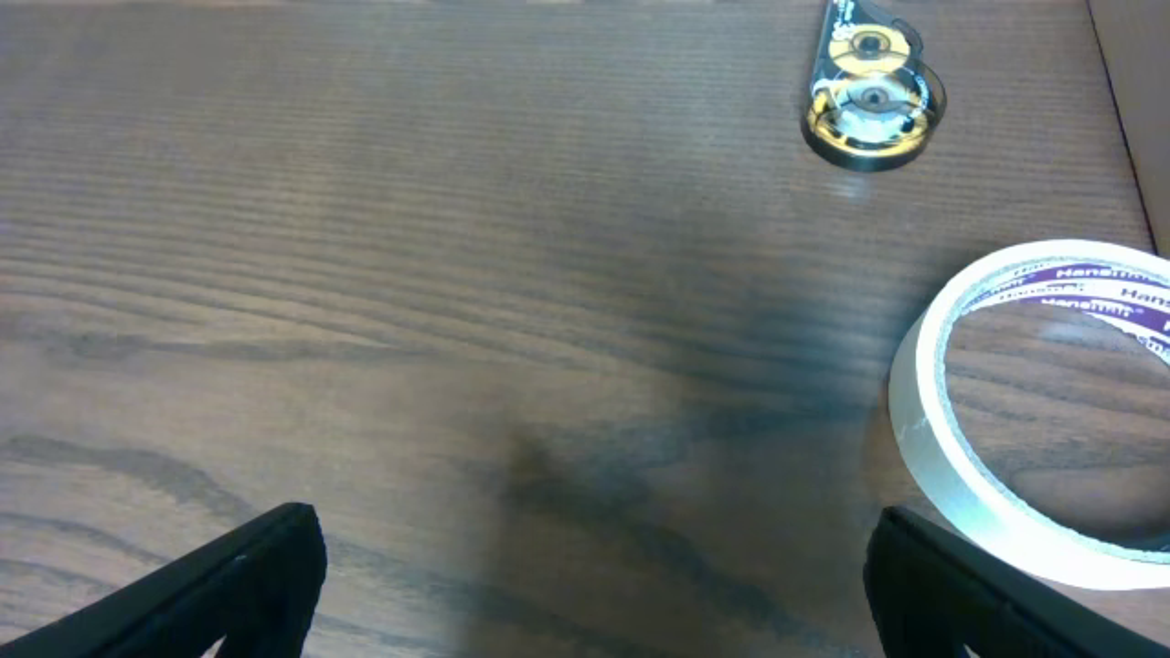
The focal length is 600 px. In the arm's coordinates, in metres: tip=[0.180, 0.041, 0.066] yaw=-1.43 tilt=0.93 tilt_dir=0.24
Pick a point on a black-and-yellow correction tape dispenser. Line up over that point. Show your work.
Black-and-yellow correction tape dispenser: at (874, 90)
Going straight down, the gripper lands at: (622, 576)
Offset right in the image ≈ 0.096 m
Offset up in the image ≈ 0.161 m
Image right, in the arm's axes = (cos(yaw), sin(yaw)) = (cos(-1.43), sin(-1.43)) = (0.140, -0.990)
Image up, in the arm's axes = (-sin(yaw), cos(yaw)) = (0.990, 0.140)
Move = offset right × image right + offset up × image up = 0.096 × (0.140, -0.990) + 0.161 × (0.990, 0.140) = (0.173, -0.072) m
Target = tip + move = (0.180, 0.041) + (0.173, -0.072) = (0.353, -0.031) m
Distance to move = √(0.173² + (-0.072)²) = 0.187 m
Lined up already (within 0.02 m)? 0.187 ≥ 0.02, so no
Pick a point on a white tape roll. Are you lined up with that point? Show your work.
White tape roll: at (1103, 280)
Going straight down, the gripper lands at: (622, 576)
Offset right in the image ≈ 0.141 m
Offset up in the image ≈ 0.076 m
Image right, in the arm's axes = (cos(yaw), sin(yaw)) = (cos(-1.43), sin(-1.43)) = (0.140, -0.990)
Image up, in the arm's axes = (-sin(yaw), cos(yaw)) = (0.990, 0.140)
Move = offset right × image right + offset up × image up = 0.141 × (0.140, -0.990) + 0.076 × (0.990, 0.140) = (0.095, -0.129) m
Target = tip + move = (0.180, 0.041) + (0.095, -0.129) = (0.275, -0.088) m
Distance to move = √(0.095² + (-0.129)²) = 0.160 m
Lined up (within 0.02 m)? 0.160 ≥ 0.02, so no
